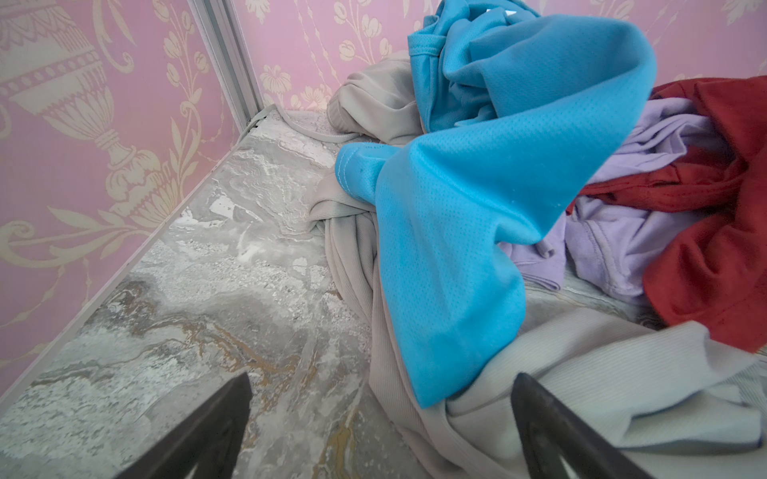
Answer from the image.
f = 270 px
To move the turquoise cloth at (x=533, y=90) toward the frame edge it is already nearest, should the wrist yaw right or left? Answer: Left
After the wrist spins the camera 360 degrees about its viewing axis, where does the red cloth at (x=683, y=293) appear, left or right? Answer: Right
If you covered the left half of this photo with your hand, would most of the red cloth at (x=683, y=293) still be visible? Answer: Yes
